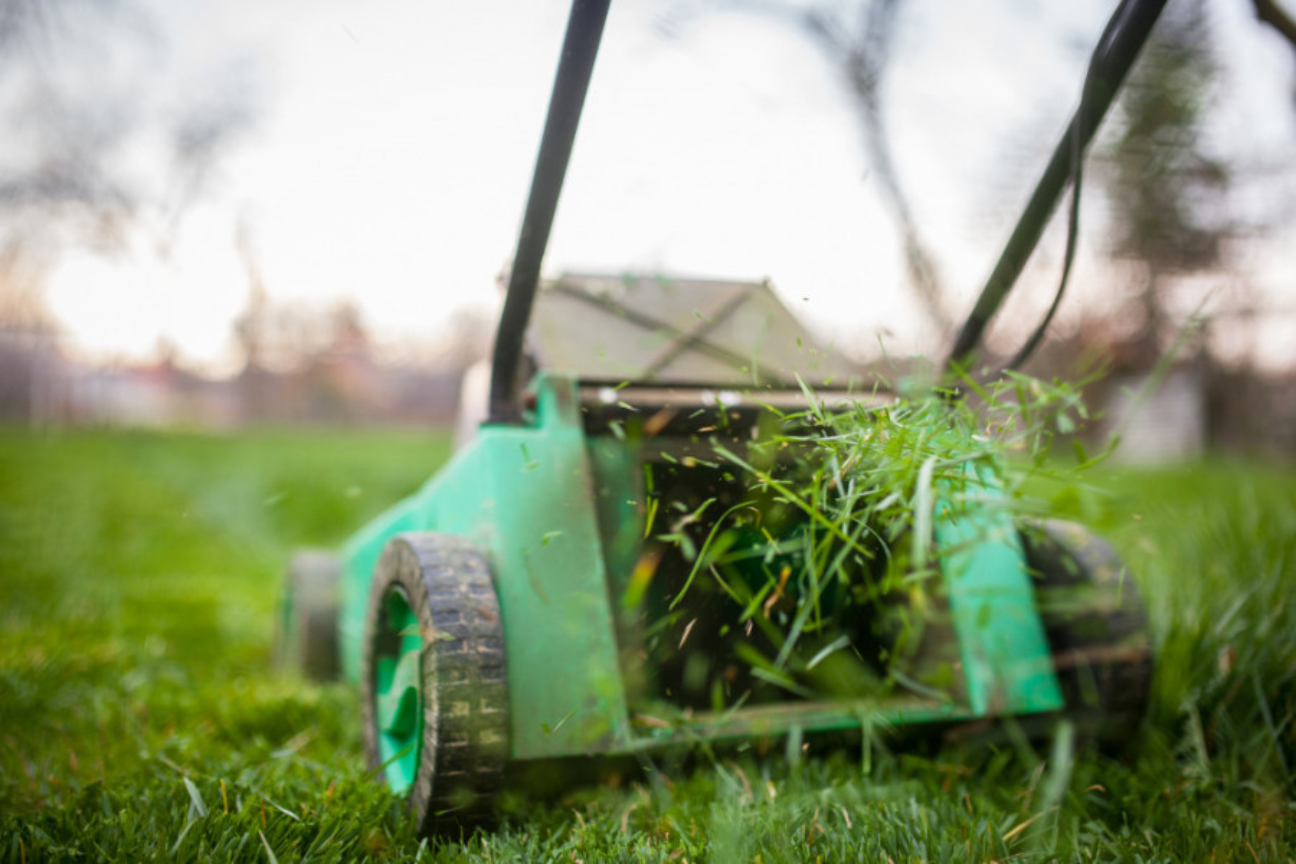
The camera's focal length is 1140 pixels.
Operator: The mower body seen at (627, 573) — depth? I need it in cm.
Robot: About 65.3 centimeters.
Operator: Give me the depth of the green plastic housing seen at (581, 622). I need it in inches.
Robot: About 24.1 inches.
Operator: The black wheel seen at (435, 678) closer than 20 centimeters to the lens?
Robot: No.
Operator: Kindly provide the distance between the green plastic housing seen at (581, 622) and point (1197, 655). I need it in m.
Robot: About 0.429 meters.
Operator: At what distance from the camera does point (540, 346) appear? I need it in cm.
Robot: About 75.0 centimeters.
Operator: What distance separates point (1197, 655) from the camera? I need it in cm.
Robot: About 75.7 centimeters.
